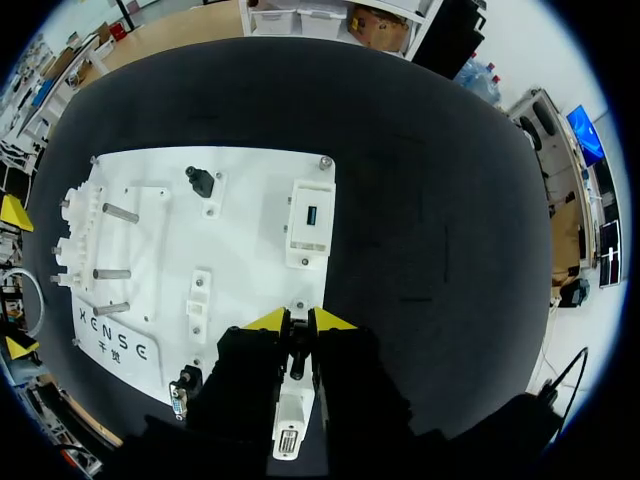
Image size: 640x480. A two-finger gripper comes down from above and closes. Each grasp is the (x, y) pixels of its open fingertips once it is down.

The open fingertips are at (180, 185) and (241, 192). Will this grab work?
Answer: Yes

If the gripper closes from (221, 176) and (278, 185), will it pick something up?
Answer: No

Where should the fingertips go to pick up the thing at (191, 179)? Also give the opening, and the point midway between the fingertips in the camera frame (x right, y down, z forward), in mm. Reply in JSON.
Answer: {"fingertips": [[186, 203], [232, 175]], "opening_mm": 41, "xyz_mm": [-73, -33, 139]}

